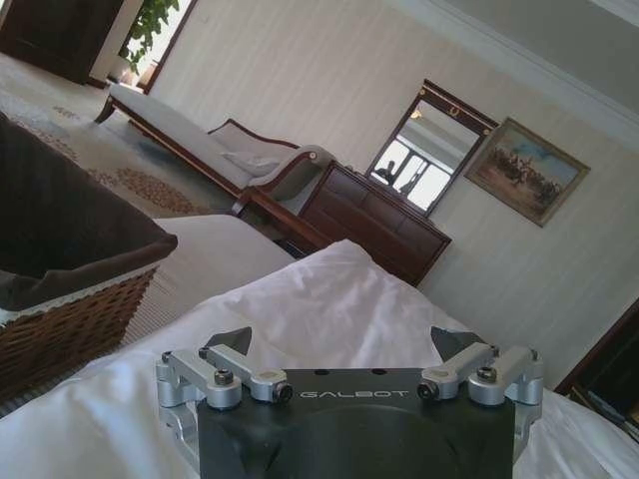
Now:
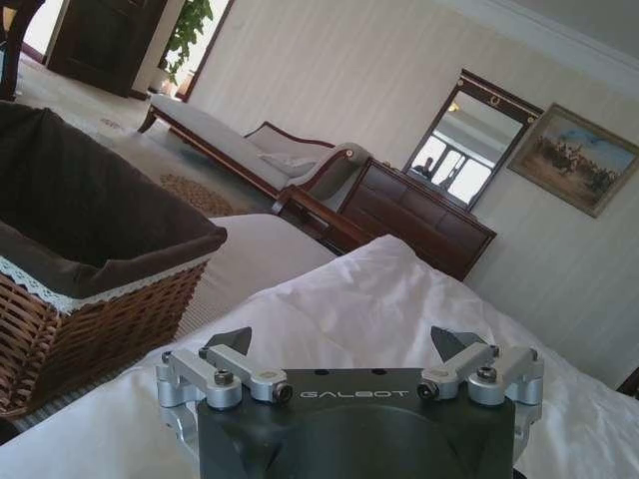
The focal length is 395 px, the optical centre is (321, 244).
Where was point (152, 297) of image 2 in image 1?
[96, 305]
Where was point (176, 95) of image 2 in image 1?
[137, 85]
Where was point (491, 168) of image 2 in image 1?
[450, 174]
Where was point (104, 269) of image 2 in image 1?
[43, 280]
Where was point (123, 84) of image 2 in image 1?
[80, 70]
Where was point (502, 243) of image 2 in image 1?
[456, 249]
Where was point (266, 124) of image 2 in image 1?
[230, 121]
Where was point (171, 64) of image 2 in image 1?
[133, 53]
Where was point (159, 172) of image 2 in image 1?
[116, 165]
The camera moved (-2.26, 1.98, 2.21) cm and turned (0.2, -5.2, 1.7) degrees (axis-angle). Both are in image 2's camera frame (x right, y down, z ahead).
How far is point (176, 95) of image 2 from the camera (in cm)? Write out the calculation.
Same point in image 1: (137, 85)
Lens distortion: small
With the camera's turn undone = (137, 85) rotated by (-0.2, 5.2, -1.7) degrees = (175, 97)
Parallax in y = 97 - 95 = 2 px, too small to triangulate
Depth ~ 471.9 cm
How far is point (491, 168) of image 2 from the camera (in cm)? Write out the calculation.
Same point in image 1: (450, 174)
Lens distortion: small
With the camera's turn undone = (450, 174) rotated by (-0.2, 5.2, -1.7) degrees = (489, 169)
Parallax in x = 489 - 491 = -2 px, too small to triangulate
Depth ~ 328.9 cm
